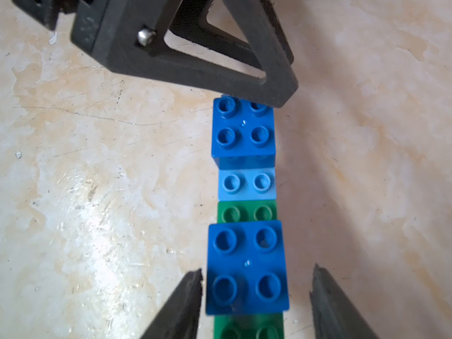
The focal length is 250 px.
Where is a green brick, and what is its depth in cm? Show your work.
Position in the image: (247, 335)
Edge pixels: (214, 338), (283, 334)
Span in pixels = √((283 - 214)² + (338 - 334)²) = 69 px
True span ≈ 2.8 cm
Distance from the camera = focal length × true span / span in pixels = 250 × 2.8 / 69 = 10.1 cm
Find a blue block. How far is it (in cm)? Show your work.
Position in the image: (247, 276)
Edge pixels: (207, 270), (285, 265)
Span in pixels = √((285 - 207)² + (270 - 265)²) = 78 px
True span ≈ 3.1 cm
Distance from the camera = focal length × true span / span in pixels = 250 × 3.1 / 78 = 9.9 cm
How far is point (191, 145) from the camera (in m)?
0.23
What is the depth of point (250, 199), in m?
0.12
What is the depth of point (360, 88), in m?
0.25
